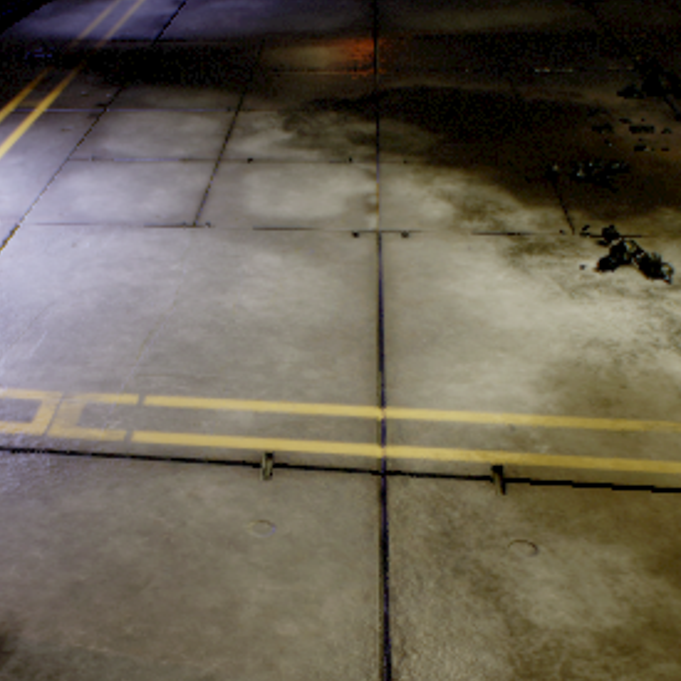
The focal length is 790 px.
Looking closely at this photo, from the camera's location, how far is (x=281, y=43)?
19.4 feet

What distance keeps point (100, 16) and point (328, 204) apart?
3986 mm

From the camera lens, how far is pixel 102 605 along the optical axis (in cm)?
166

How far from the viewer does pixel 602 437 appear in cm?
232

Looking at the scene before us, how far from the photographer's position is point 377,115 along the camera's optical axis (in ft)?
15.3

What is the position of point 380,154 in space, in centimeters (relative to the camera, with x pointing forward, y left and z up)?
(415, -15, 84)

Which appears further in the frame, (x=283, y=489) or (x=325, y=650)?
(x=283, y=489)

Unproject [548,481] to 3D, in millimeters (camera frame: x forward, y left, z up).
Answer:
(2145, -530, -381)

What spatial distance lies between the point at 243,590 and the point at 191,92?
12.6 feet

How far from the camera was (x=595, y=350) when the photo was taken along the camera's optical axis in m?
2.71

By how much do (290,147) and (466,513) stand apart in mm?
2651

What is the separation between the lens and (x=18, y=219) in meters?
3.42

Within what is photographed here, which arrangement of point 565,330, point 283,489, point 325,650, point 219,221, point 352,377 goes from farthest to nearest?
1. point 219,221
2. point 565,330
3. point 352,377
4. point 283,489
5. point 325,650

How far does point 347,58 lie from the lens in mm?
5596

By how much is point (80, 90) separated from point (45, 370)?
3037mm

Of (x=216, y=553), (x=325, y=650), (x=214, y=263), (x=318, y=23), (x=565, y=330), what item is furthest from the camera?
(x=318, y=23)

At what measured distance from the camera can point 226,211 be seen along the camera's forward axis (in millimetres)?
3544

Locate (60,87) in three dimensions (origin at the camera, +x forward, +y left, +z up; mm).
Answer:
(5034, 1722, 1490)

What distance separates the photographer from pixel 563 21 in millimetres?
6406

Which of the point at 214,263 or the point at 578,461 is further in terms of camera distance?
the point at 214,263

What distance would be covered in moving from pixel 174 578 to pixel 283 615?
0.28m

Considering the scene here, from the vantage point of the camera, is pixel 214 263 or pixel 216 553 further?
pixel 214 263

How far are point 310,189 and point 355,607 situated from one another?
7.88 ft
